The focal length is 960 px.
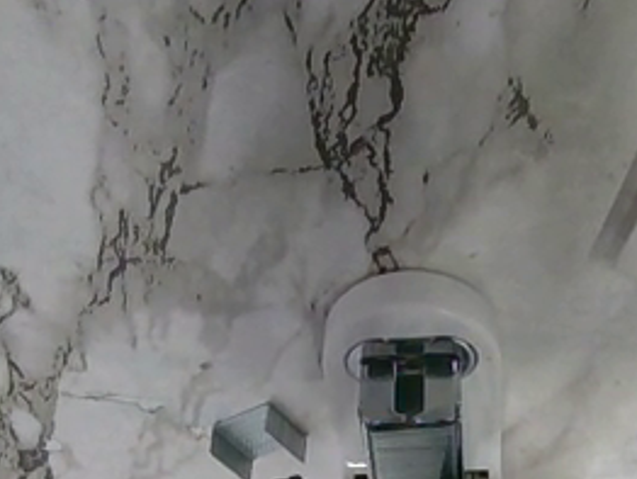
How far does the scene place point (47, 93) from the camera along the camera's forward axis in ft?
0.42

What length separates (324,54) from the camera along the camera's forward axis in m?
0.12

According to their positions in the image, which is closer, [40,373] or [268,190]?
[268,190]

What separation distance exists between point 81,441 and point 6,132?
0.215ft

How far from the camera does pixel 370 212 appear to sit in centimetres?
13.6

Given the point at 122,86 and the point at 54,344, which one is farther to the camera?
the point at 54,344

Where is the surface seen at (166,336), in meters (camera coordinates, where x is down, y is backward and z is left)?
(0.016, -0.155, 0.024)

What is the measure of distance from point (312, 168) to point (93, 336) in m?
0.05

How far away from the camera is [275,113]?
0.13 metres

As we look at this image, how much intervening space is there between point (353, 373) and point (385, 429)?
1.1 centimetres

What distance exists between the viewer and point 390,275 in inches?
5.59

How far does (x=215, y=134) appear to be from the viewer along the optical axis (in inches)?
5.13

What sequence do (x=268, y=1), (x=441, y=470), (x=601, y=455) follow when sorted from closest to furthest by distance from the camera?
(x=268, y=1)
(x=441, y=470)
(x=601, y=455)

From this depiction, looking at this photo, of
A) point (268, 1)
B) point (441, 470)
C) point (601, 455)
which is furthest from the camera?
point (601, 455)

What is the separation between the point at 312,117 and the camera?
0.13 m

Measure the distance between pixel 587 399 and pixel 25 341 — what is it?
9.4cm

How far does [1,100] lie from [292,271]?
0.148 ft

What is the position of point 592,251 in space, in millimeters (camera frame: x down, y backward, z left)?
(2, -137, -40)

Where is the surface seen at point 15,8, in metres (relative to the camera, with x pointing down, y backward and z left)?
(-0.027, -0.121, 0.035)

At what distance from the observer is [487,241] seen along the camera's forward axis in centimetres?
13.8

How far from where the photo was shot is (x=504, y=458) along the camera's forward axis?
0.17 metres

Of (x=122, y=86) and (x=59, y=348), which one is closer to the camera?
(x=122, y=86)
